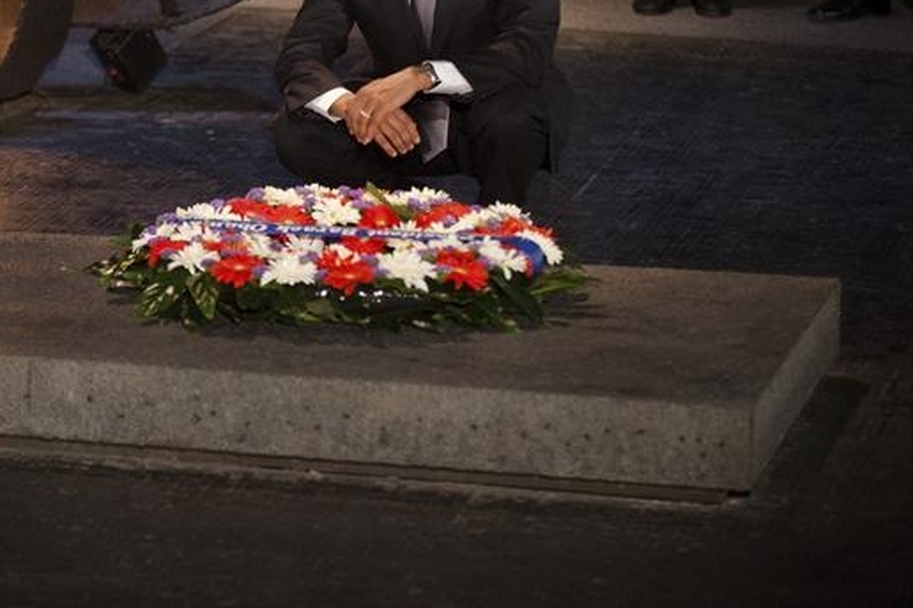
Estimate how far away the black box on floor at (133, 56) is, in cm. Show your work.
Endpoints: (92, 53), (167, 53)
True span: about 22.3 cm
Apparent span = 167 - 92 = 75 px
Focal length: about 5960 px
Distance = focal length * true span / apparent span = 5960 * 22.3 / 75 = 1772.1 cm
